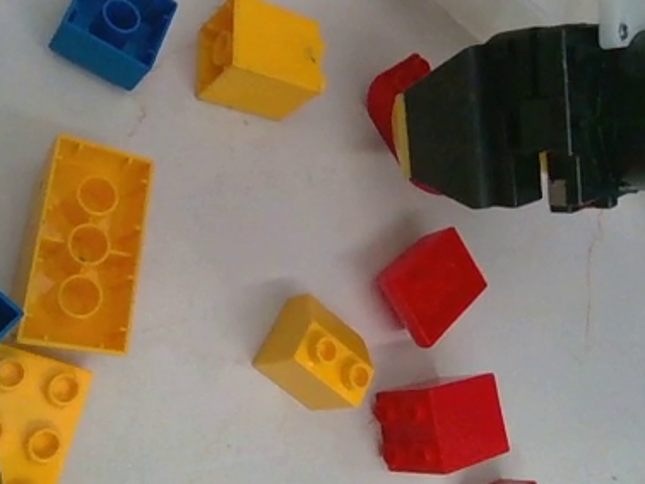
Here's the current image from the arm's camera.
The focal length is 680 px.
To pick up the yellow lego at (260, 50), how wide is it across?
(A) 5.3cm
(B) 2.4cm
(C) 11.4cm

A

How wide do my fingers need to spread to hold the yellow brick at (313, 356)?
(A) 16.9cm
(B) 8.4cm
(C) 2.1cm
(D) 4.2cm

D

